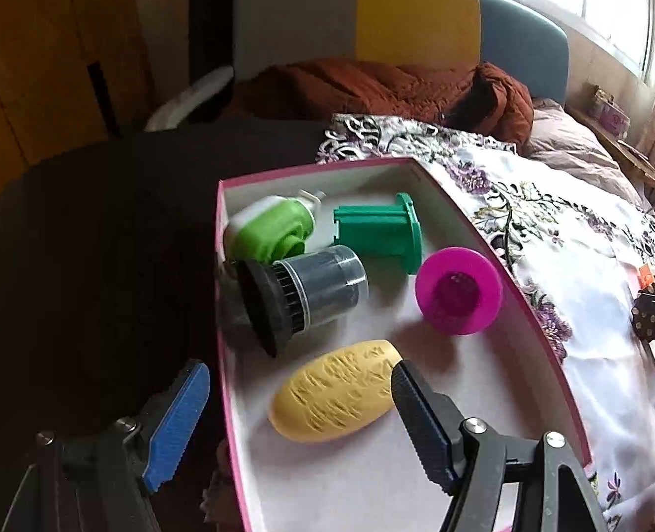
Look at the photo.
> The yellow oval scrubber at pixel column 335, row 395 is how far from the camera? Use centimeters. No need to be exact.
13
> What is the depth value of pixel column 437, row 97? Use centimeters. No need to be exact.
58
> Tell me which of pixel column 457, row 256 and pixel column 219, row 251 sits nearer to the lens.
pixel column 457, row 256
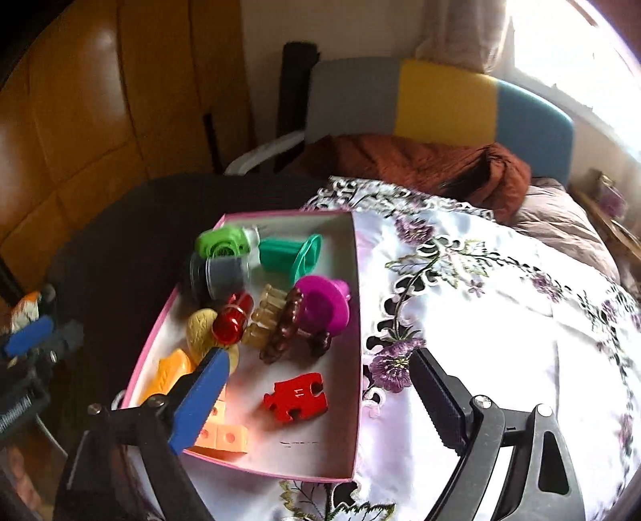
> Pixel column 404, row 384 is how far from the camera? Use centimeters. No need to be exact.
18
> What is the depth value of the orange blocks at pixel column 225, row 435? Use centimeters. No need to be exact.
14
> Tell me which of pixel column 281, row 397 and the embroidered cloth at pixel column 500, row 320 sits nearer to the lens.
pixel column 281, row 397
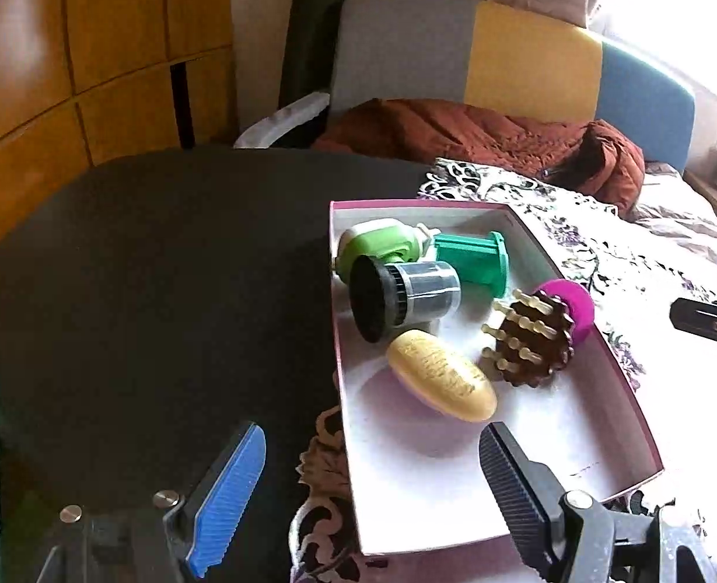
> The teal spool at pixel column 475, row 262 is how far from the camera? Use centimeters. No need to be exact.
28
> What is the depth value of pixel column 467, row 295? Use centimeters. No need to be exact.
29
> Tell me which of the dark tabletop at pixel column 146, row 283 and the brown peg brush at pixel column 531, row 344 sits nearer to the lens.
brown peg brush
